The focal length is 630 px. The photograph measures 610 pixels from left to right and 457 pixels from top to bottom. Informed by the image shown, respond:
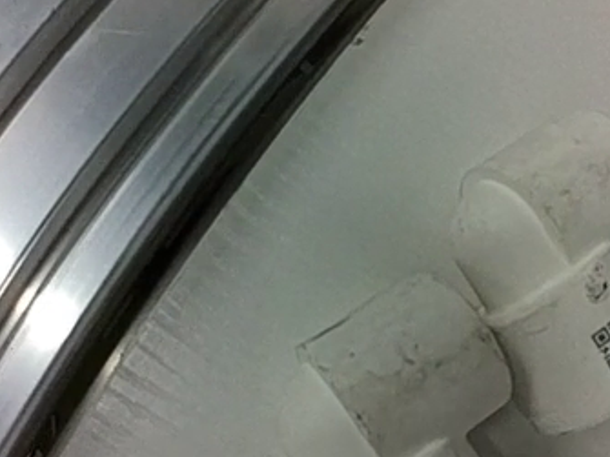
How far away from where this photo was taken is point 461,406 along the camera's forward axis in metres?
0.111

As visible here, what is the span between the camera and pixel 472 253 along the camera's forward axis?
127mm

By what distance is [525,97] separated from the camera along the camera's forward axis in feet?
0.502

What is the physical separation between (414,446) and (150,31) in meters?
0.102

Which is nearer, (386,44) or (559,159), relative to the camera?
(559,159)

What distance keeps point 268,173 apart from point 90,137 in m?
0.041

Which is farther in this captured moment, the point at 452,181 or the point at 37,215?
the point at 452,181

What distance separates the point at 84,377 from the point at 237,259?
0.141 feet

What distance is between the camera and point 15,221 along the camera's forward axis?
0.124m

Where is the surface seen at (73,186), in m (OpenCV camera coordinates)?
(-0.049, -0.009, 0.127)

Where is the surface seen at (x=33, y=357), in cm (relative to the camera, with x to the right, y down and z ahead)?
(-5.8, 2.6, 12.2)

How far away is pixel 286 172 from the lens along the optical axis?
14.3cm

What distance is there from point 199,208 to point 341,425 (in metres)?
0.058

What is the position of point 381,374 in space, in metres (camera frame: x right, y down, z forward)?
(0.014, 0.026, 0.111)

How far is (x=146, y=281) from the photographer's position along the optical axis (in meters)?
0.134

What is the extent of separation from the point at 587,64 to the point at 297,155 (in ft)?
0.278

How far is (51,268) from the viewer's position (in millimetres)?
125

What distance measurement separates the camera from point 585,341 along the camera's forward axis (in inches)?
4.48

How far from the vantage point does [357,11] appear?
149 millimetres

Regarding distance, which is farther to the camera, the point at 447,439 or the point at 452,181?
the point at 452,181

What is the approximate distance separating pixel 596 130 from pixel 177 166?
89 millimetres
